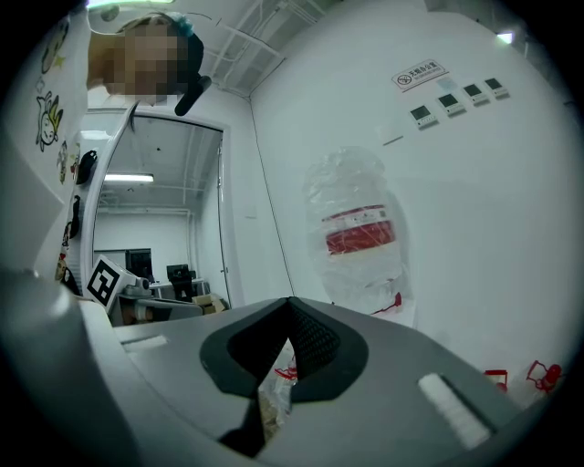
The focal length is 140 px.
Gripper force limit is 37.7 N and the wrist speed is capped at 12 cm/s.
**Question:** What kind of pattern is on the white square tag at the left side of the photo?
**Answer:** A black and white block pattern

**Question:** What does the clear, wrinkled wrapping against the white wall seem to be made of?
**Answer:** Clear plastic

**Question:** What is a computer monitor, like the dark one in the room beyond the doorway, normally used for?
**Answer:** It is normally used for displaying images and text from a computer.

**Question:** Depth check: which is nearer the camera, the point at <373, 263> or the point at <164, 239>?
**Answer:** the point at <373, 263>

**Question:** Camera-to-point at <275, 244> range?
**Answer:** roughly 0.936 m

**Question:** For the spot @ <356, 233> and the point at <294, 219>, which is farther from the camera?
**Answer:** the point at <294, 219>

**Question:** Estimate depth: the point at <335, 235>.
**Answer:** roughly 0.336 m

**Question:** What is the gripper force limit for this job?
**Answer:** The gripper force limit is 37.7 N.

